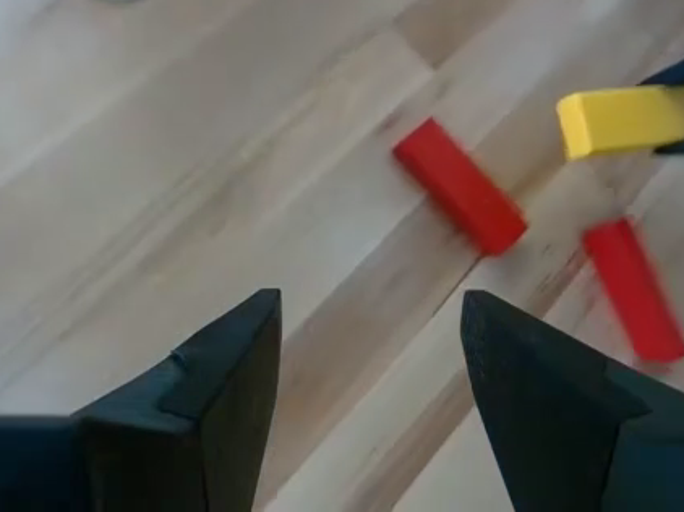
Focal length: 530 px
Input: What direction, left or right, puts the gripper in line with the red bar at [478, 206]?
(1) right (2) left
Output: 1
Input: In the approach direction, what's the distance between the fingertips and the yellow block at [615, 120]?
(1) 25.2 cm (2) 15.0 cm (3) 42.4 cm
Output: 2
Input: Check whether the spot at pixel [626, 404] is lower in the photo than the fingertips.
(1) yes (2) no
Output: 1
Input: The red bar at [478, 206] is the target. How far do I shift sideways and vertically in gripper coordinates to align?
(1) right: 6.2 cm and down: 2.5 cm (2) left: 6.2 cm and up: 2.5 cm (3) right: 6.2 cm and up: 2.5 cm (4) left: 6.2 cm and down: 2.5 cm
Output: 1
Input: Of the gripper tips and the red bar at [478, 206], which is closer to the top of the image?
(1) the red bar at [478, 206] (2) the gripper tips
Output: 1
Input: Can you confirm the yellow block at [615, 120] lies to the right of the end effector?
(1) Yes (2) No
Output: 1
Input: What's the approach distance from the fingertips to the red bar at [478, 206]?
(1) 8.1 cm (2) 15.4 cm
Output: 2
